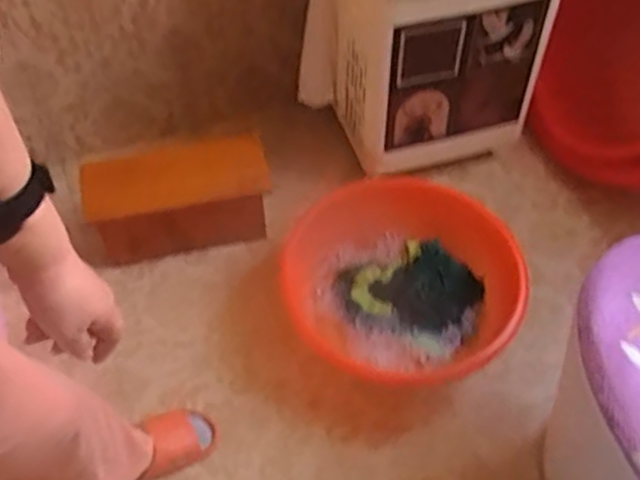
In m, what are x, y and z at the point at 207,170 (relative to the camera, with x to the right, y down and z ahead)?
(-0.203, -0.126, 1.292)

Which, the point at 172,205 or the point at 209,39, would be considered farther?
the point at 209,39

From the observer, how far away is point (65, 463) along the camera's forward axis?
0.861m

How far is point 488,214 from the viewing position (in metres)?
1.322

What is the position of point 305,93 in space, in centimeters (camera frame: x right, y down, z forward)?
(-3.0, -32.1, 155.4)

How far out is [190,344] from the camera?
4.328 ft

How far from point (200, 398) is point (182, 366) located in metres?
0.078

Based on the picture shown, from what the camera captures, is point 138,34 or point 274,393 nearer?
point 274,393

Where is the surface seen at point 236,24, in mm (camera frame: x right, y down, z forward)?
(-181, -467, 1547)

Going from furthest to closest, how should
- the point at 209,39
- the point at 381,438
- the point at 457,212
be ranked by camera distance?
the point at 209,39 > the point at 457,212 > the point at 381,438

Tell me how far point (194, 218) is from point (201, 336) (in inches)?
8.66

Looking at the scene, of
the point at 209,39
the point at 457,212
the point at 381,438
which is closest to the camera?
the point at 381,438

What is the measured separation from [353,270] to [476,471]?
0.438 metres

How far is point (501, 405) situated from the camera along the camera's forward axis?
1.234 meters

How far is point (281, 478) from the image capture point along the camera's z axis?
1.158 metres

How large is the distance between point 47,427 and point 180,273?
70.8cm

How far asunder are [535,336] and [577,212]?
1.176 feet

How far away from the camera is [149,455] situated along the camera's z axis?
3.544ft

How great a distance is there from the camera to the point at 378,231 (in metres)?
1.439

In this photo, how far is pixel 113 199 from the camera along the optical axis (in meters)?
1.290

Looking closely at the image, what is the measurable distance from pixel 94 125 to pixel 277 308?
0.600m

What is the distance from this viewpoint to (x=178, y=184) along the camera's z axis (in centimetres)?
129.2
